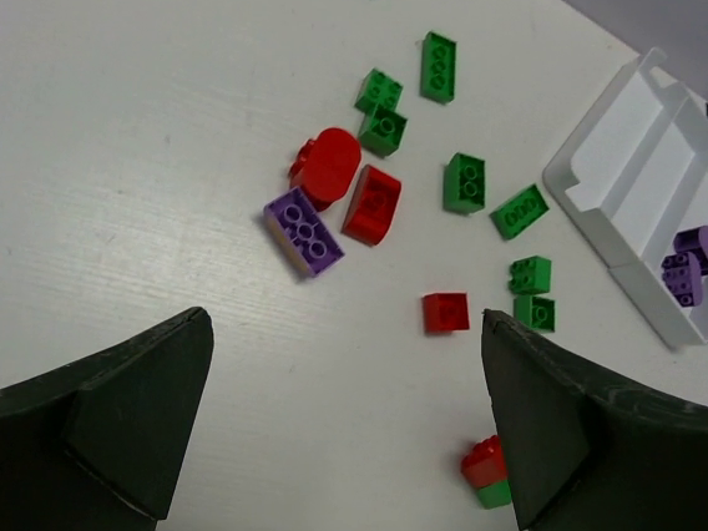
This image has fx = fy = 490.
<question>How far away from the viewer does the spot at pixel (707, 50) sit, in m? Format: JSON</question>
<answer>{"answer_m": 0.617}</answer>
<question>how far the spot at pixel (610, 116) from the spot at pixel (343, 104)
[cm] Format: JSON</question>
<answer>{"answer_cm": 35.7}</answer>
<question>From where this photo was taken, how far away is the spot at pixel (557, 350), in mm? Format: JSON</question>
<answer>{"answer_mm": 106}</answer>
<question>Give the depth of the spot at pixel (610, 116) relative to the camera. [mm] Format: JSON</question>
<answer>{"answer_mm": 580}</answer>
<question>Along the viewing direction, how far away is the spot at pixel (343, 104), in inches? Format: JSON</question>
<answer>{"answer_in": 16.7}</answer>
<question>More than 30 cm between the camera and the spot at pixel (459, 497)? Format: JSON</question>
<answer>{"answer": true}</answer>
